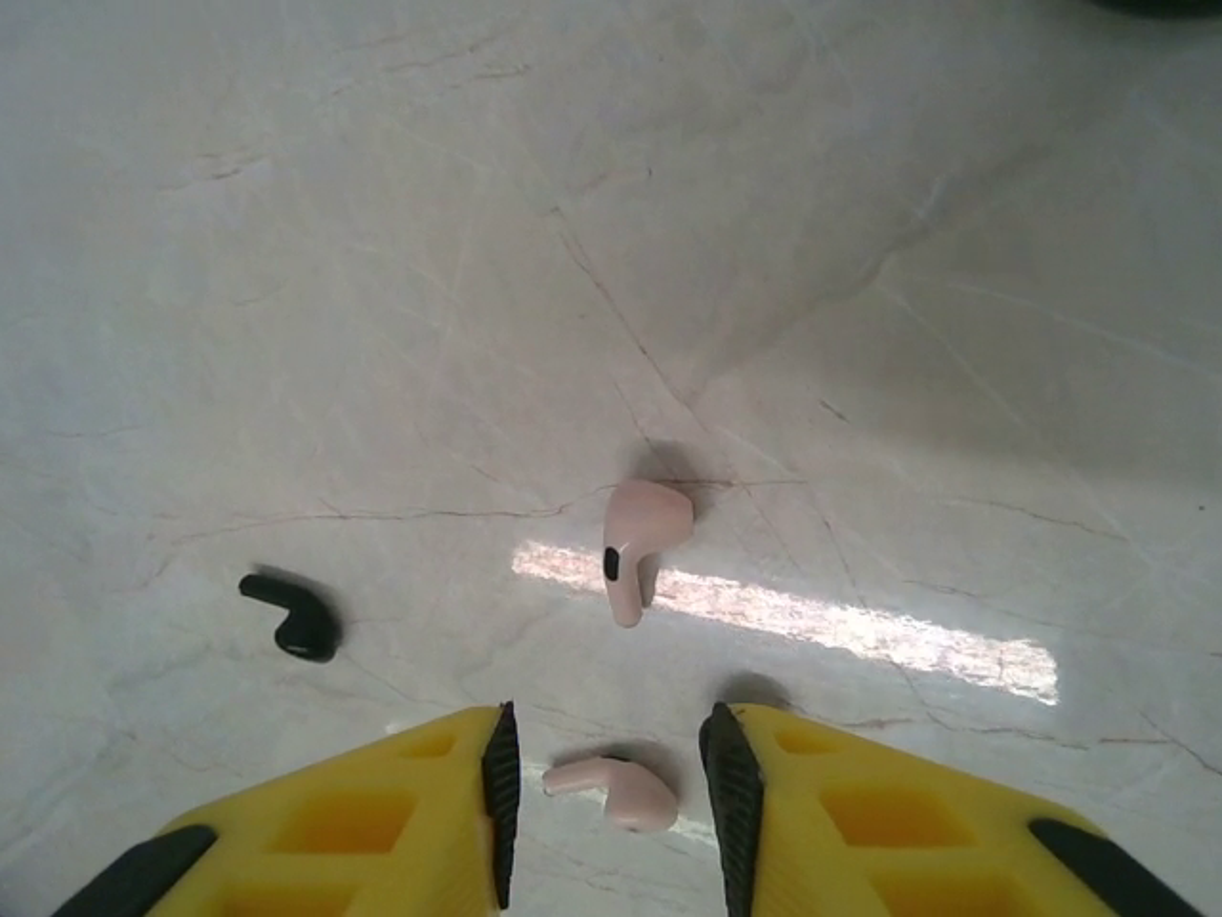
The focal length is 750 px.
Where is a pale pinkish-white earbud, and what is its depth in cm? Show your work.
Pixel: (642, 803)
Opposite edges: (561, 765), (676, 816)
Size in pixels = √((676 − 561)² + (816 − 765)²) = 126 px
True size ≈ 2.9 cm
Depth = focal length × true size / size in pixels = 750 × 2.9 / 126 = 17.3 cm
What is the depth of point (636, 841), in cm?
17.5
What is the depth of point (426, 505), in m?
0.17
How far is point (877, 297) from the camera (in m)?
0.12
